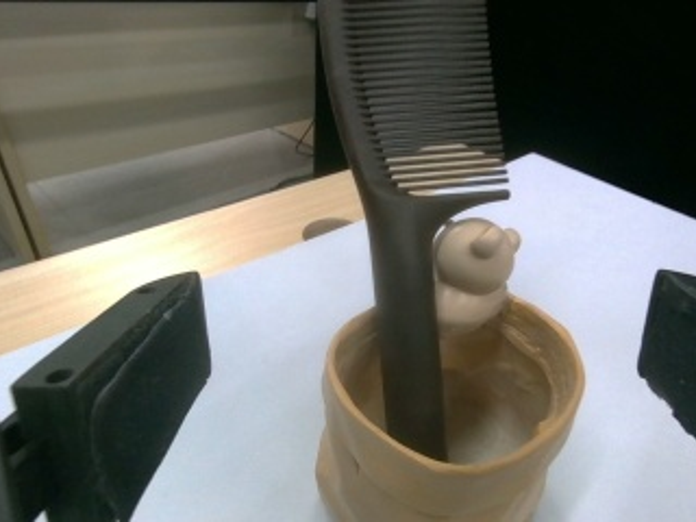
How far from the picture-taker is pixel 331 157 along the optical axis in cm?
129.3

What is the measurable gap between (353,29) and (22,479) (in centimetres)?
12.5

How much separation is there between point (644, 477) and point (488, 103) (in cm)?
16.8

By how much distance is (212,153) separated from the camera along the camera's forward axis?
190.0cm

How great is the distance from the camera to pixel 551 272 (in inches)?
11.94

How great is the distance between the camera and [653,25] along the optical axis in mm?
629

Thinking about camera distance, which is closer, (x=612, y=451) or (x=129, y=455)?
(x=129, y=455)

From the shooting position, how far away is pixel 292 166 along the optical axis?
1885 millimetres

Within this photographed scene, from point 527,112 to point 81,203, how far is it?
1359 mm

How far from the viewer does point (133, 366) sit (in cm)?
6.9

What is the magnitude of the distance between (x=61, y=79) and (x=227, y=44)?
1.405 ft

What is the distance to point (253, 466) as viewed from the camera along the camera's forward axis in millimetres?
185

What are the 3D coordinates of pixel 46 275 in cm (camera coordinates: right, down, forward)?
(-18.6, 0.9, 30.1)

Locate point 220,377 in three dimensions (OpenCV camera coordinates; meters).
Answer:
(-0.058, 0.053, 0.218)

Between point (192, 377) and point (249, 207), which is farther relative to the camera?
point (249, 207)

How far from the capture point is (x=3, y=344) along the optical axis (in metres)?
0.254

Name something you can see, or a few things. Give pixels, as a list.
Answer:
- tan cup (451, 433)
